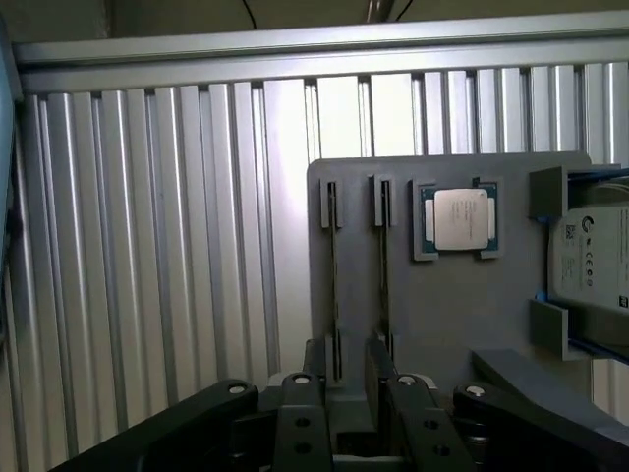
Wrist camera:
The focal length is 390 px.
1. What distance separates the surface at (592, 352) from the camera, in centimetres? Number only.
24.1
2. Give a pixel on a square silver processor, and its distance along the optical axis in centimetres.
(459, 217), 26.8cm
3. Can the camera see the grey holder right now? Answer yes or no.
Yes.
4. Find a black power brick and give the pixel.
Not found.
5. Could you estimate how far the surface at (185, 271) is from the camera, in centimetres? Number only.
29.3
